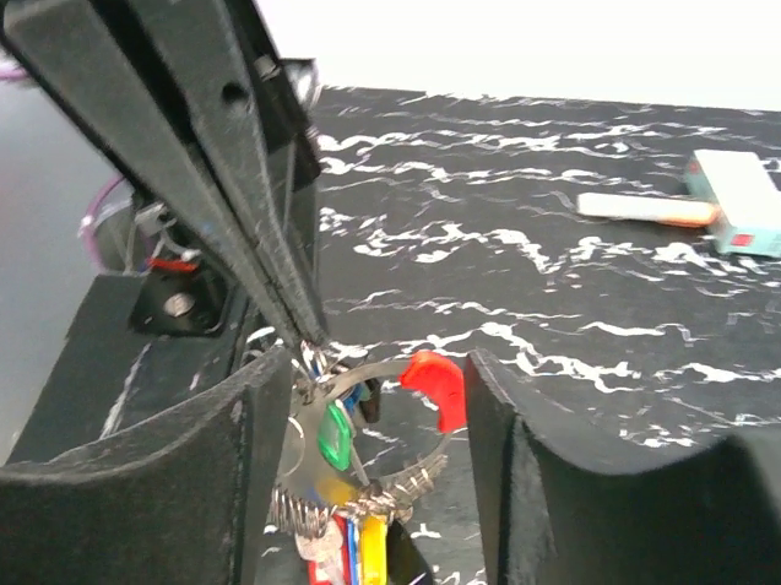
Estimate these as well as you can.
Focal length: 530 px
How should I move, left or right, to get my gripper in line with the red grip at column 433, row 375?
Right, I think.
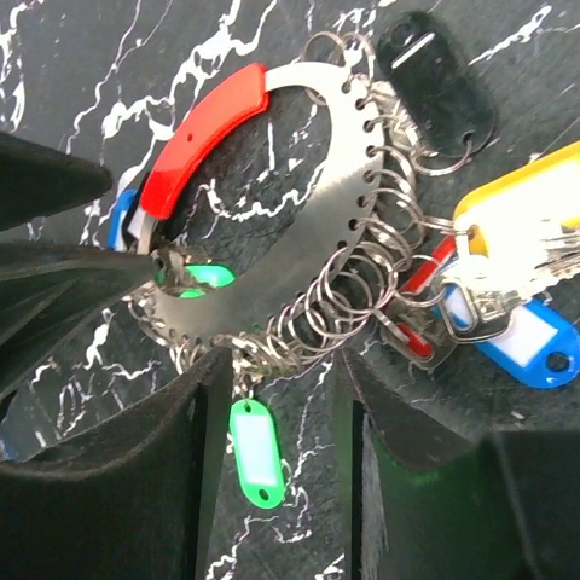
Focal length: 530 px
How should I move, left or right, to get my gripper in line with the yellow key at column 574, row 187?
Right, I think.
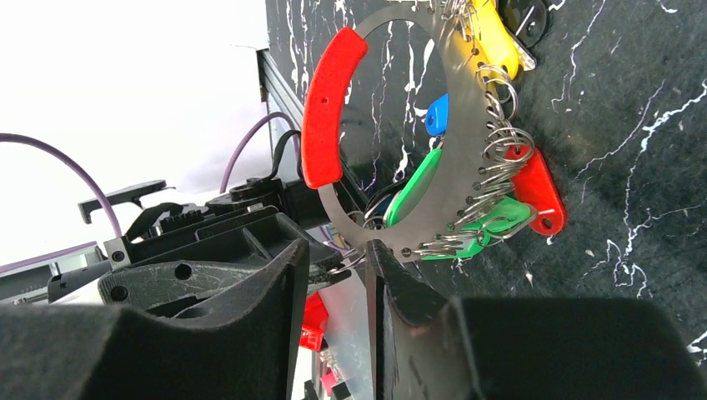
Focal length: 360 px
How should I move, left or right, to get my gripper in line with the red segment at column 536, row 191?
Right, I think.
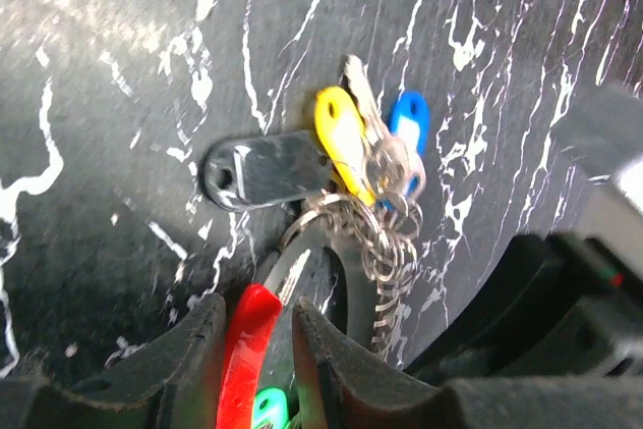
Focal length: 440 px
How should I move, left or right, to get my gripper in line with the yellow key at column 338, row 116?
Right, I think.
